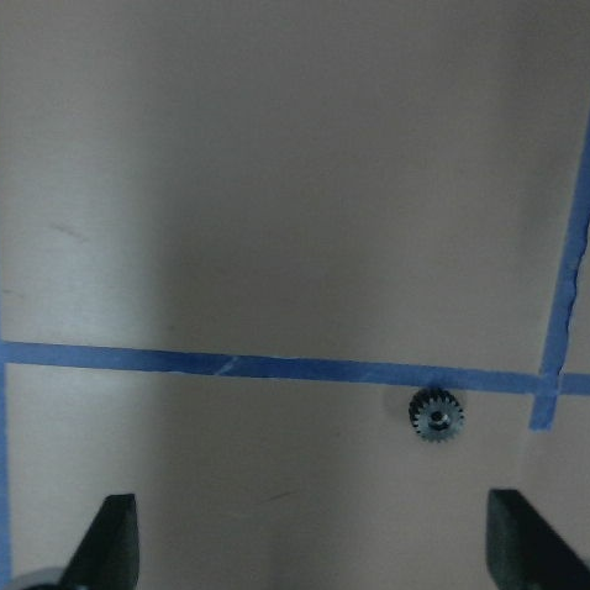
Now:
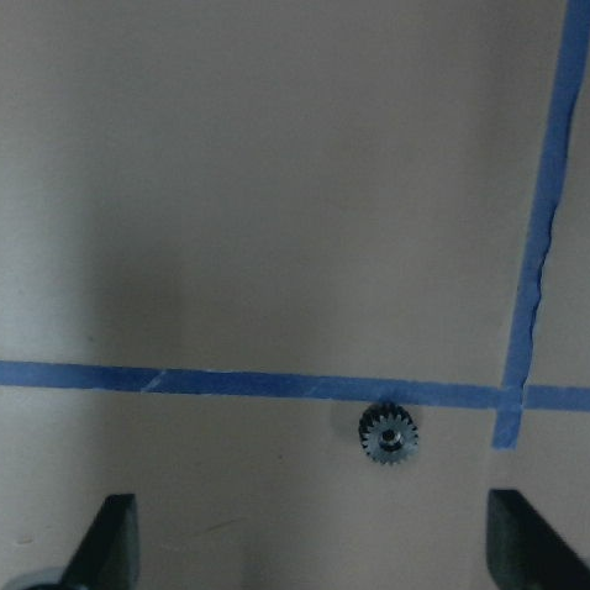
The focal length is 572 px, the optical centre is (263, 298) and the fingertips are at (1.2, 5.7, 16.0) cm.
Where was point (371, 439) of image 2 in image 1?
[421, 419]
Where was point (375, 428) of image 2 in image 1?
[425, 410]
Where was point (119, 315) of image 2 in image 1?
[196, 305]
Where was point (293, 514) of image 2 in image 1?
[347, 486]
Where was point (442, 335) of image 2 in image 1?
[485, 326]
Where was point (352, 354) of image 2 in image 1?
[403, 344]
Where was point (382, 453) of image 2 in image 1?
[431, 432]
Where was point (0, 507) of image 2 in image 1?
[87, 477]
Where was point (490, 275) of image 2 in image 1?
[530, 273]
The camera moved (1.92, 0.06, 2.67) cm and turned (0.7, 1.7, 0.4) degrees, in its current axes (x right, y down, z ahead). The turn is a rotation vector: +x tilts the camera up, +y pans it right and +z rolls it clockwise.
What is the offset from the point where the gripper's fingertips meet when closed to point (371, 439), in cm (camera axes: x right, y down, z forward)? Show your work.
Same point in image 1: (421, 419)
Lens distortion: small
With the camera's turn undone = (421, 419) rotated by (-0.7, -1.7, -0.4) degrees = (404, 424)
Disparity in x = 404 - 371 = 33 px
Pixels from centre = 404 - 263 = 141 px
Depth = (focal length * move right - pixels from centre * move ahead) / disparity = (572 * 1.92 - 141 * 2.67) / 33 = (1098.24 - 376.47) / 33 = 721.77 / 33 = 21.9 cm
Right of the camera = (x - centre x) * depth / focal length = (371 - 263) * 21.9 / 572 = 4.1 cm
Down from the camera = (y - centre y) * depth / focal length = (439 - 298) * 21.9 / 572 = 5.4 cm
Offset = (right, down, depth) - fingertips = (4.1, 5.4, 21.9) - (1.2, 5.7, 16.0) = (2.9, -0.3, 5.9) cm
Would closing now pinch that exact spot? no
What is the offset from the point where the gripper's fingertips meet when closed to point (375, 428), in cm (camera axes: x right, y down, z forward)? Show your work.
Same point in image 1: (425, 410)
Lens distortion: small
With the camera's turn undone = (425, 410) rotated by (-0.7, -1.7, -0.4) degrees = (408, 415)
Disparity in x = 408 - 375 = 33 px
Pixels from centre = 408 - 263 = 145 px
Depth = (focal length * move right - pixels from centre * move ahead) / disparity = (572 * 1.92 - 145 * 2.67) / 33 = (1098.24 - 387.15) / 33 = 711.09 / 33 = 21.5 cm
Right of the camera = (x - centre x) * depth / focal length = (375 - 263) * 21.5 / 572 = 4.2 cm
Down from the camera = (y - centre y) * depth / focal length = (428 - 298) * 21.5 / 572 = 4.9 cm
Offset = (right, down, depth) - fingertips = (4.2, 4.9, 21.5) - (1.2, 5.7, 16.0) = (3.0, -0.8, 5.5) cm
Would closing now pinch that exact spot? no
